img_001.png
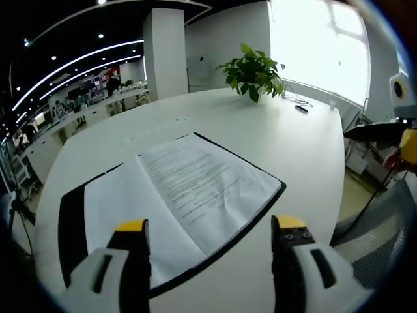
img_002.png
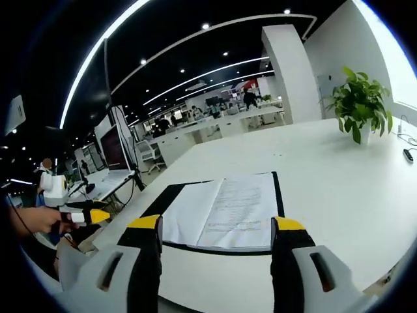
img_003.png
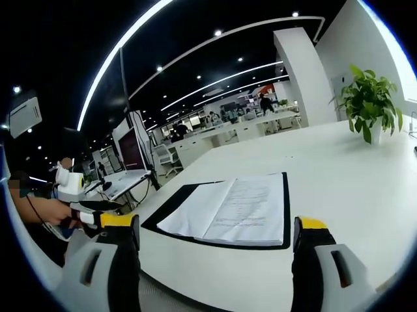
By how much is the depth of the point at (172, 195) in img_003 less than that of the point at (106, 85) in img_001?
2221 millimetres.
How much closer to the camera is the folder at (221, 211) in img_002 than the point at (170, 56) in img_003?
2050 millimetres.
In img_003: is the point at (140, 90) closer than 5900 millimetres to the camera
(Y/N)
Y.
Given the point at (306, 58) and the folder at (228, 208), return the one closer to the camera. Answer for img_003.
The folder at (228, 208).
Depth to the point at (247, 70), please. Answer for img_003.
Roughly 4272 millimetres.
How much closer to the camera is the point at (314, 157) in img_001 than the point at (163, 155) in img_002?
2657 millimetres.
